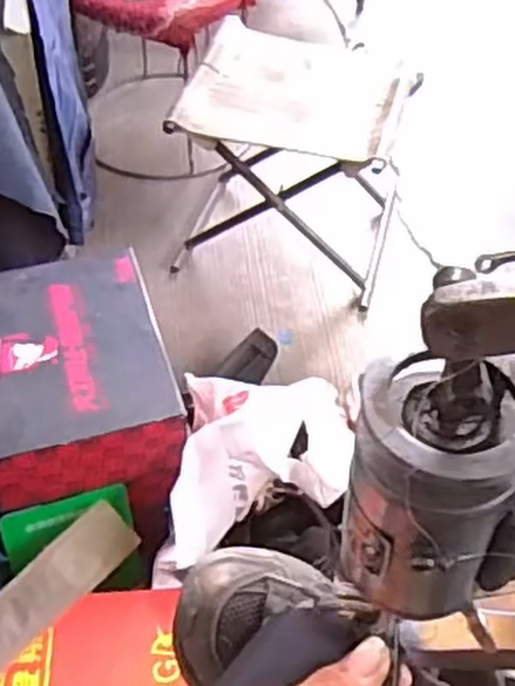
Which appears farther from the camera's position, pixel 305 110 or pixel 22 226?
pixel 305 110

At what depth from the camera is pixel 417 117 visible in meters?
1.33

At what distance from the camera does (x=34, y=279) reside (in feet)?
2.67

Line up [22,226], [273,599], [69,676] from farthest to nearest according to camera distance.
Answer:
1. [22,226]
2. [69,676]
3. [273,599]

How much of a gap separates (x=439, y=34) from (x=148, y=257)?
29.50 inches

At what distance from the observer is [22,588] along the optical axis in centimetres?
70.8

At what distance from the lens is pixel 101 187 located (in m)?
1.22

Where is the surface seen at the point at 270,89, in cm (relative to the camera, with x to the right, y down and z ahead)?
(1.5, -29.8, 99.7)

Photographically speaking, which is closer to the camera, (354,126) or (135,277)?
(135,277)

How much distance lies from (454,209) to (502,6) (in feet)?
1.86

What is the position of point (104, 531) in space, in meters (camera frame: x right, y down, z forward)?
(-0.132, 0.163, 0.755)

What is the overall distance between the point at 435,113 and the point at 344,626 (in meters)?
1.09

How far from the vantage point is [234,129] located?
3.133ft

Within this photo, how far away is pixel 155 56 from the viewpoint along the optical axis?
1366 mm

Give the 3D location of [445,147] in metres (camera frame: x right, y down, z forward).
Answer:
(0.290, -0.303, 1.309)

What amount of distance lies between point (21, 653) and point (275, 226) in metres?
0.67

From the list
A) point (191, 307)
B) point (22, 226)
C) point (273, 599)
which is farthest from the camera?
point (191, 307)

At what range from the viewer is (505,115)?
1372 millimetres

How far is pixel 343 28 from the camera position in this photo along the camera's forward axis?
1493mm

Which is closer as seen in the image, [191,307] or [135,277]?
[135,277]

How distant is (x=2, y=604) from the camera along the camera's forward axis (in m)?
0.70

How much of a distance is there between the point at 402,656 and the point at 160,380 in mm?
393

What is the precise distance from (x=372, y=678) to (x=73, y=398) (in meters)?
0.42
